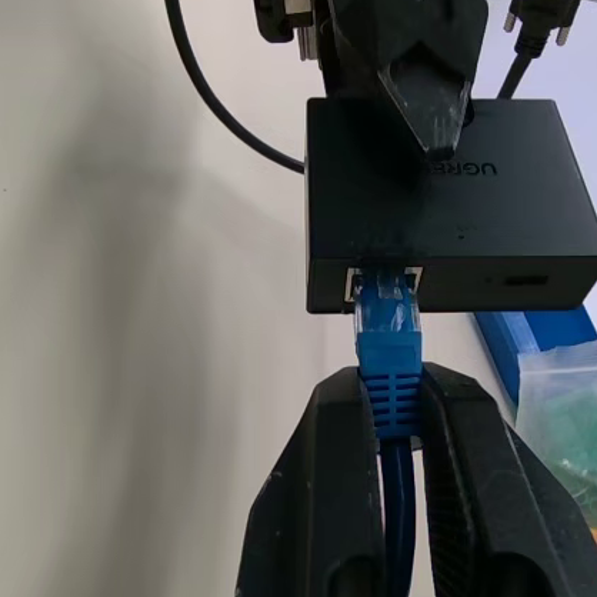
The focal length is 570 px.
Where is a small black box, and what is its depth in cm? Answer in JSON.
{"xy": [497, 229], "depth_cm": 10.9}
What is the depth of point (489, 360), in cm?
47.4
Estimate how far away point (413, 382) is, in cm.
9.3
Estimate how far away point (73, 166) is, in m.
0.178
